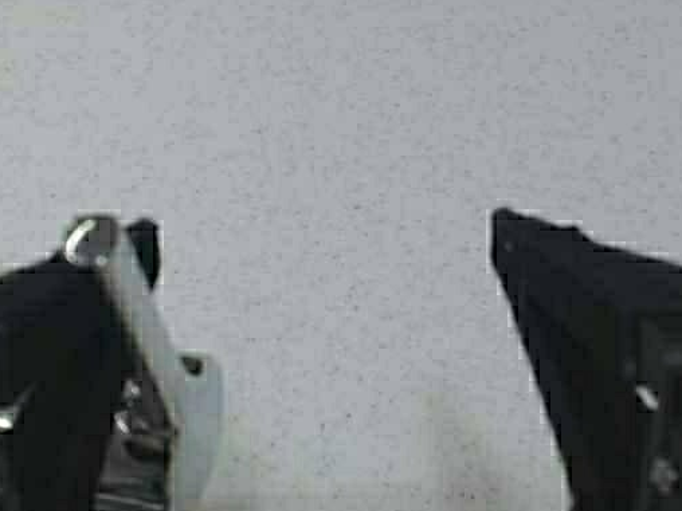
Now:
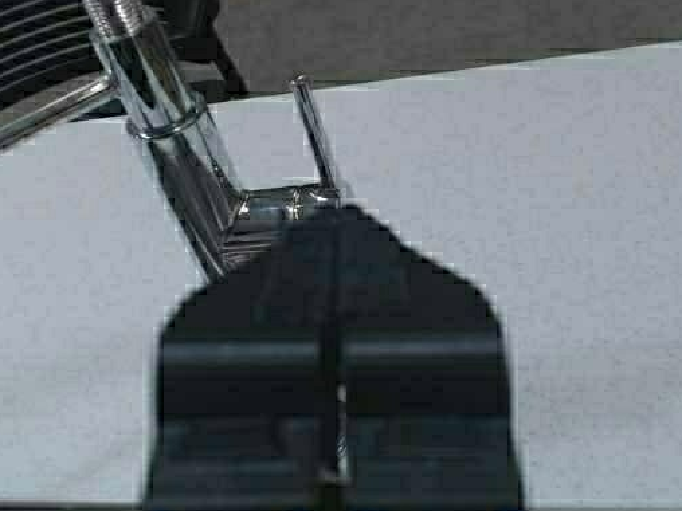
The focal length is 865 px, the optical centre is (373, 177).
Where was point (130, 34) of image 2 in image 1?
out of view
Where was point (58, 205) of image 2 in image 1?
out of view
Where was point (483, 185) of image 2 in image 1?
[363, 137]
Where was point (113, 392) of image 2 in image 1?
out of view
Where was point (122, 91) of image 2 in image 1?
out of view
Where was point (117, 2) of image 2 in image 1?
out of view
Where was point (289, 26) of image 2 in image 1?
out of view
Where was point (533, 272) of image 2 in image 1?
[419, 319]
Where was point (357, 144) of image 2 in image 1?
[184, 21]
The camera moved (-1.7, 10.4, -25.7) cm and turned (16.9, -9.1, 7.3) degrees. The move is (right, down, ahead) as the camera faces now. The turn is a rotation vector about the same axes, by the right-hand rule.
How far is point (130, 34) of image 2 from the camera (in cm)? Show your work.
Match in image 1: out of view, so can't triangulate
Depth by eye ≈ 37.2 cm
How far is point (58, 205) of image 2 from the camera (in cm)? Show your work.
Match in image 1: out of view, so can't triangulate
Depth by eye ≈ 85.2 cm
